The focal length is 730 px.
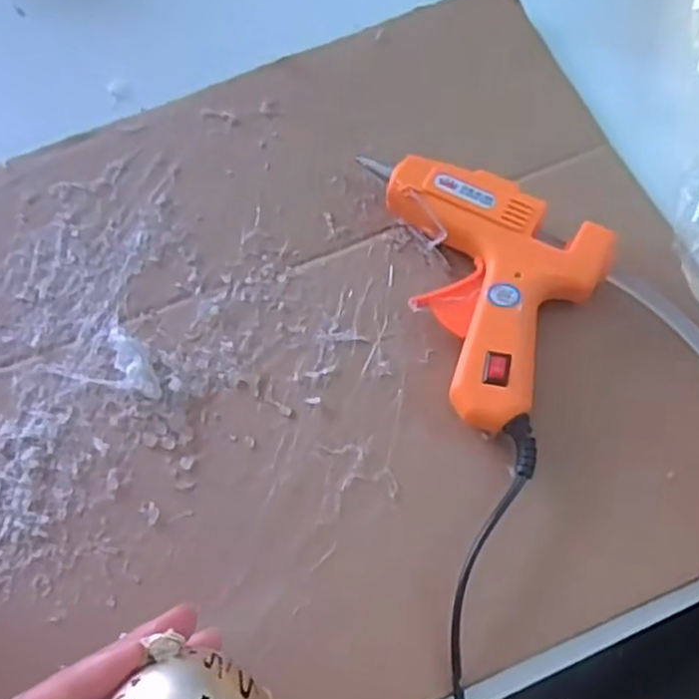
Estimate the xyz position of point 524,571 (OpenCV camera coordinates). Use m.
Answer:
(0.075, 0.096, 0.305)

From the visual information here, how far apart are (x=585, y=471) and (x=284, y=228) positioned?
0.192 m

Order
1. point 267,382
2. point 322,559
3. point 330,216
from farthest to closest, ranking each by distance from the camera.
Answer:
point 330,216
point 267,382
point 322,559

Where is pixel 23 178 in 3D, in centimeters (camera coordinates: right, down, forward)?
(-17.3, -8.9, 39.4)

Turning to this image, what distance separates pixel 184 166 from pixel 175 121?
2.9 centimetres

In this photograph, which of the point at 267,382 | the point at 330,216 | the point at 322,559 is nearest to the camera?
the point at 322,559

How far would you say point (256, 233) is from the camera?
1.250 feet

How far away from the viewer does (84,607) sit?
30.9 cm

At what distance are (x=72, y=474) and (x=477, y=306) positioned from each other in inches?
7.99

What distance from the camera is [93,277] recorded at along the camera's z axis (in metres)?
0.373

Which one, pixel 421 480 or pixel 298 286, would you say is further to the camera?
pixel 298 286

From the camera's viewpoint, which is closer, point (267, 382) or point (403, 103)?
point (267, 382)

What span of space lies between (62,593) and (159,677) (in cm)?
10.4

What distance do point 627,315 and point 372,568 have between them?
169 mm

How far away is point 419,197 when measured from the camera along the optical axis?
1.159ft

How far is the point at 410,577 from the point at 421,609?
14mm

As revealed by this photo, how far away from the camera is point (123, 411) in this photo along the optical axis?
0.344 metres

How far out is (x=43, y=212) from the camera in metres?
0.388

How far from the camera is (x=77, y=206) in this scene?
0.389 metres

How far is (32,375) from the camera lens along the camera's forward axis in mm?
354

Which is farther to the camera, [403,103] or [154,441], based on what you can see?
[403,103]

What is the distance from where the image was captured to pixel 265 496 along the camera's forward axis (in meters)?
0.326

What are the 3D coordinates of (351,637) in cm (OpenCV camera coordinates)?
(0.1, 12.2, 29.9)
